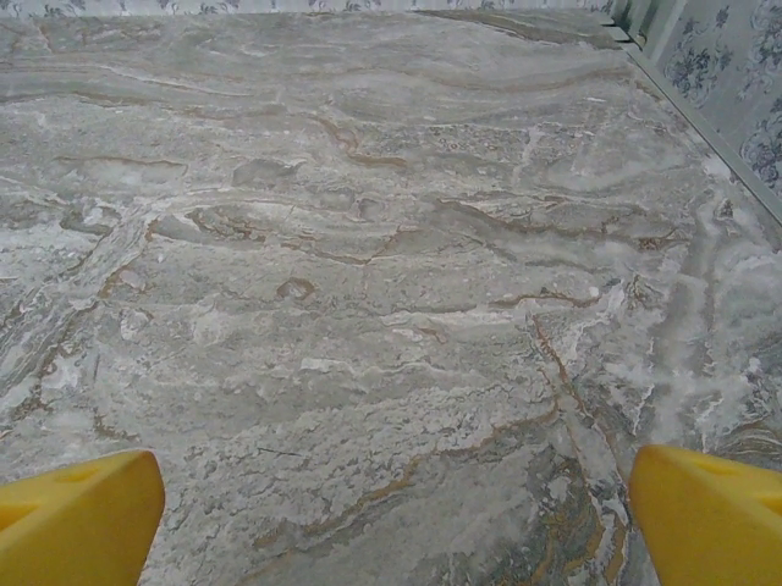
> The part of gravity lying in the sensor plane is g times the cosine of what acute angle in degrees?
52
